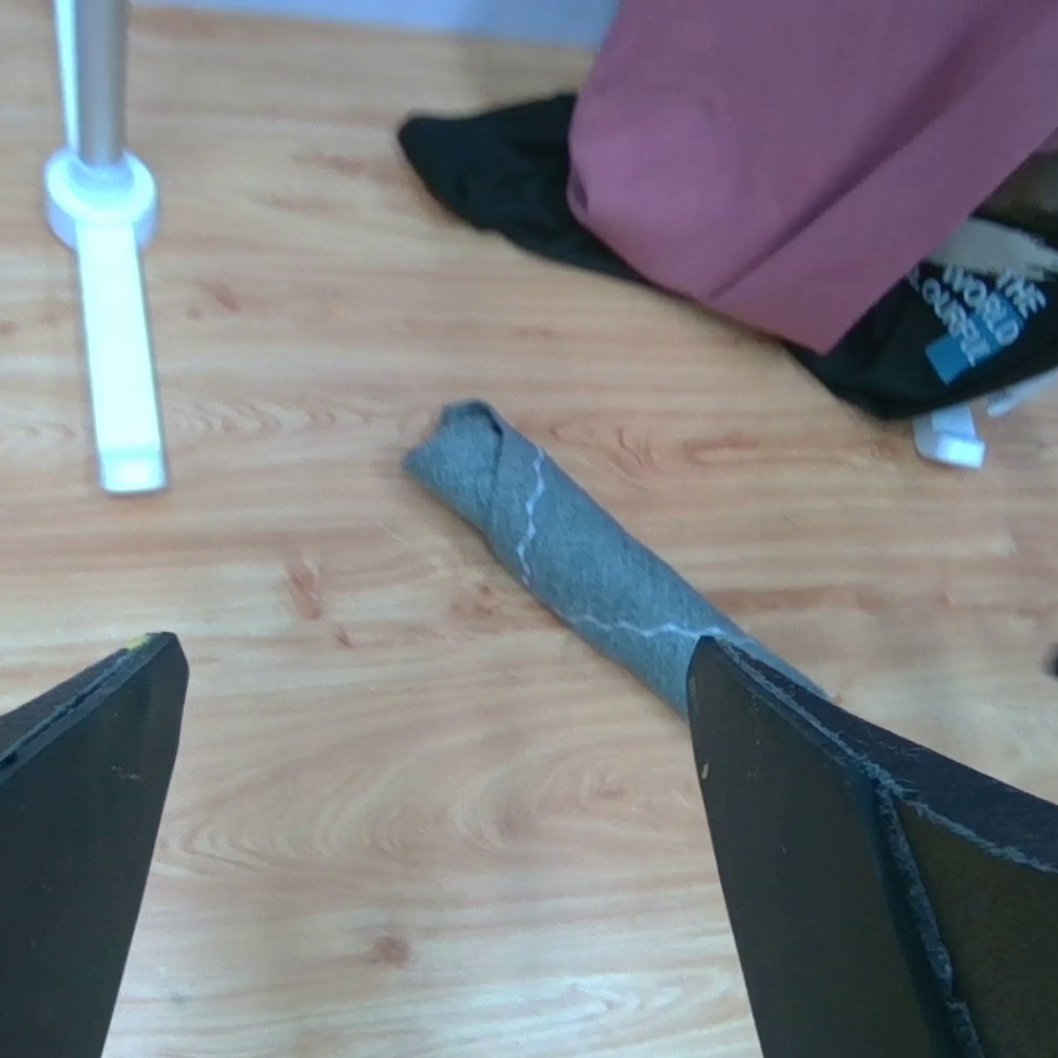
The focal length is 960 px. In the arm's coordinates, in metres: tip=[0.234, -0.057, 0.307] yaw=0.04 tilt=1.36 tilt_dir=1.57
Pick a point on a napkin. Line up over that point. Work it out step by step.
Napkin: pixel (569, 541)
Where the gripper would land: (299, 894)
Offset right in the picture ~ 0.119 m
Offset up in the picture ~ 0.166 m
Picture right, in the arm's axes = (cos(yaw), sin(yaw)) = (cos(0.04), sin(0.04)) = (0.999, 0.040)
Picture up, in the arm's axes = (-sin(yaw), cos(yaw)) = (-0.040, 0.999)
Move = offset right * picture right + offset up * picture up = 0.119 * (0.999, 0.040) + 0.166 * (-0.040, 0.999) = (0.112, 0.171) m
New position = tip + move = (0.234, -0.057) + (0.112, 0.171) = (0.346, 0.114) m
Distance to move = sqrt(0.112**2 + 0.171**2) = 0.204 m
Lined up before moving (within 0.02 m)? 0.204 >= 0.02, so no
